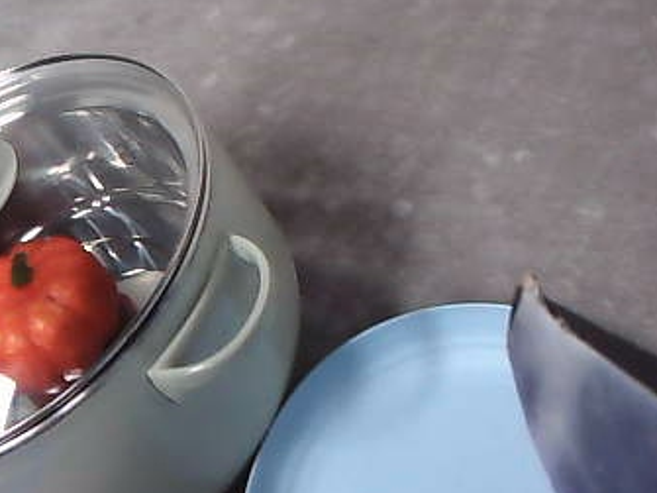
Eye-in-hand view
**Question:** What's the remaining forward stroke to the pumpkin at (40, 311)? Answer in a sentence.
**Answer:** Along the tool axis, the pumpkin at (40, 311) sits beyond the tool tip by 25.5 cm.

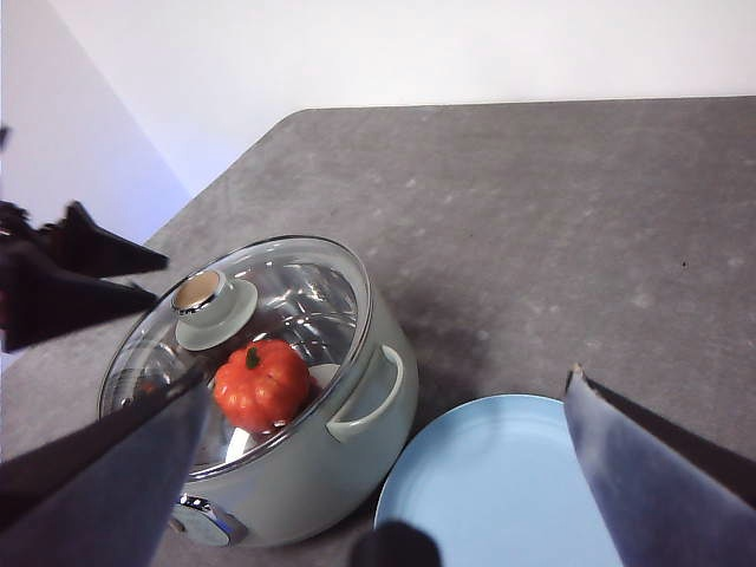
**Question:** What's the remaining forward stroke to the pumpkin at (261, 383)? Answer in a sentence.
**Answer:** Along the tool axis, the pumpkin at (261, 383) sits beyond the tool tip by 25.7 cm.

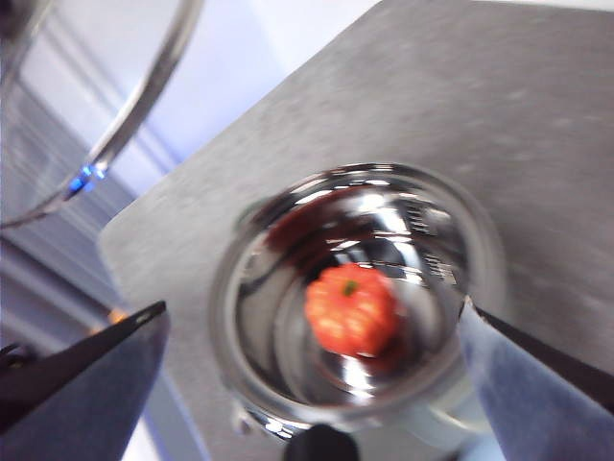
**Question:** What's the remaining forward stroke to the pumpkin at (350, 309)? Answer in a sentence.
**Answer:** Along the tool axis, the pumpkin at (350, 309) sits beyond the tool tip by 18.7 cm.

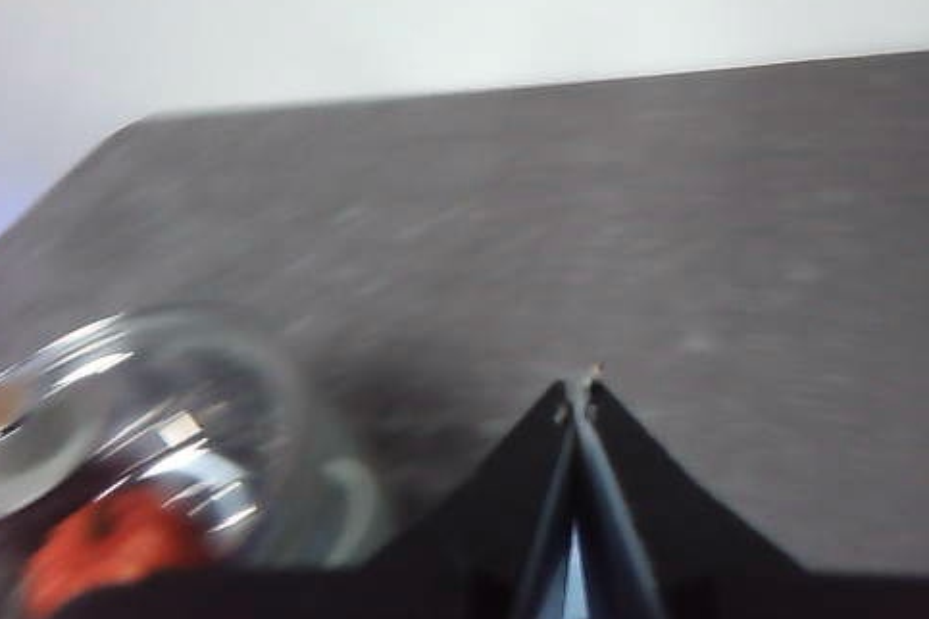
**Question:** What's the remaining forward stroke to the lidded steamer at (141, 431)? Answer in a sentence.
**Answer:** Along the tool axis, the lidded steamer at (141, 431) sits beyond the tool tip by 30.7 cm.

